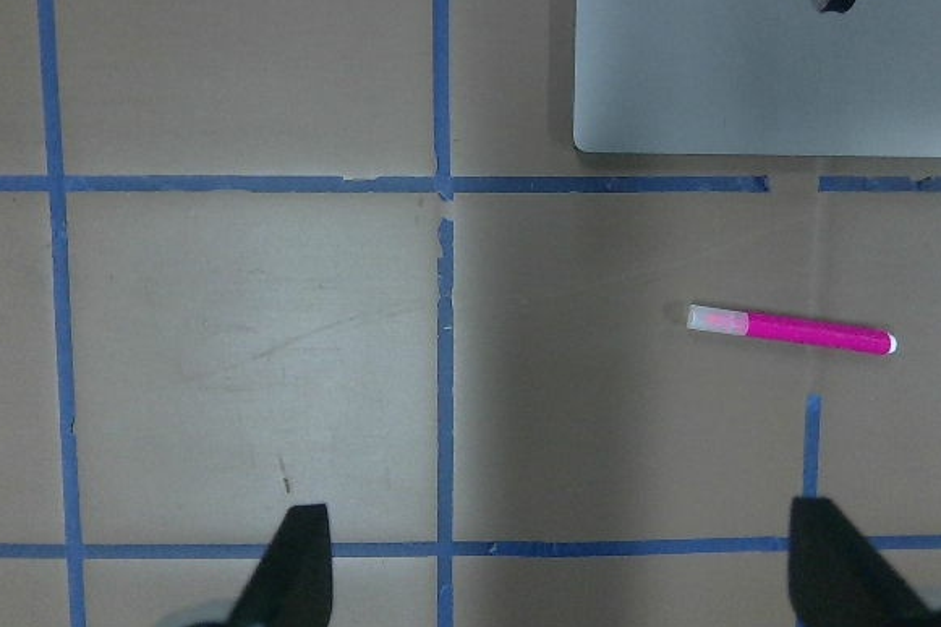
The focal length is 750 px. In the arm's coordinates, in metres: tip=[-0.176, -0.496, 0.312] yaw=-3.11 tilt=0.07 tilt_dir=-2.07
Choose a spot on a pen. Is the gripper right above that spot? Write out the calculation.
Pen: at (794, 328)
Spot straight below the gripper: (503, 309)
Gap right in the image ~ 0.185 m
Gap up in the image ~ -0.014 m
Image right, in the arm's axes = (cos(yaw), sin(yaw)) = (cos(-3.11), sin(-3.11)) = (-1.000, -0.032)
Image up, in the arm's axes = (-sin(yaw), cos(yaw)) = (0.032, -1.000)
Move = gap right * image right + gap up * image up = 0.185 * (-1.000, -0.032) + (-0.014) * (0.032, -1.000) = (-0.185, 0.008) m
Target = tip + move = (-0.176, -0.496) + (-0.185, 0.008) = (-0.361, -0.488) m
Length of the move = sqrt((-0.185)**2 + 0.008**2) = 0.185 m
Lined up (within 0.02 m)? 0.185 >= 0.02, so no
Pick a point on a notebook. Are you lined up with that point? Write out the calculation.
Notebook: at (794, 0)
Spot straight below the gripper: (503, 309)
Gap right in the image ~ 0.180 m
Gap up in the image ~ 0.188 m
Image right, in the arm's axes = (cos(yaw), sin(yaw)) = (cos(-3.11), sin(-3.11)) = (-1.000, -0.032)
Image up, in the arm's axes = (-sin(yaw), cos(yaw)) = (0.032, -1.000)
Move = gap right * image right + gap up * image up = 0.180 * (-1.000, -0.032) + 0.188 * (0.032, -1.000) = (-0.174, -0.194) m
Target = tip + move = (-0.176, -0.496) + (-0.174, -0.194) = (-0.350, -0.690) m
Length of the move = sqrt((-0.174)**2 + (-0.194)**2) = 0.261 m
Lined up (within 0.02 m)? 0.261 >= 0.02, so no
